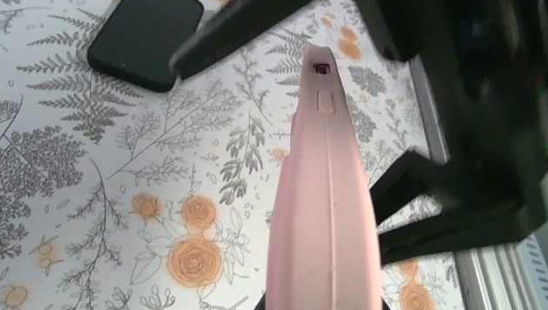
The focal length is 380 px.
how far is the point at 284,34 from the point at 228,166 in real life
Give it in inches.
Approximately 9.3 in.
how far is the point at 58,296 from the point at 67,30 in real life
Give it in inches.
Approximately 9.5 in.
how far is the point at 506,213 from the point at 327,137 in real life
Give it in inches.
Approximately 3.9 in.
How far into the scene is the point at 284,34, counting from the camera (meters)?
Approximately 0.501 m.
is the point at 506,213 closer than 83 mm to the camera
No.
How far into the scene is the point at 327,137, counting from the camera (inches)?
Approximately 2.8 in.
